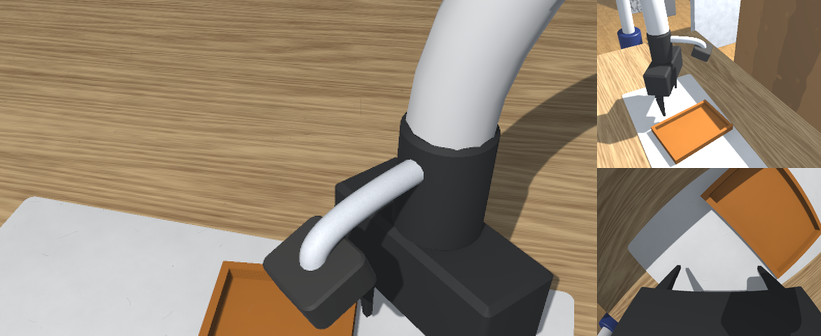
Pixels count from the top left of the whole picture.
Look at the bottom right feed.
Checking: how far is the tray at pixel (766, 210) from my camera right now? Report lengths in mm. about 150 mm
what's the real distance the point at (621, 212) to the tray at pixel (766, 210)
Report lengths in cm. about 21.8 cm
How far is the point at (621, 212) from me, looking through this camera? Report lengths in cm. about 16.0 cm
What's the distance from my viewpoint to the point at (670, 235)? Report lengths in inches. about 6.7 in
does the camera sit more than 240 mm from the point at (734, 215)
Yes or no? no
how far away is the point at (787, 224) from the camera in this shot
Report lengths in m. about 0.155 m
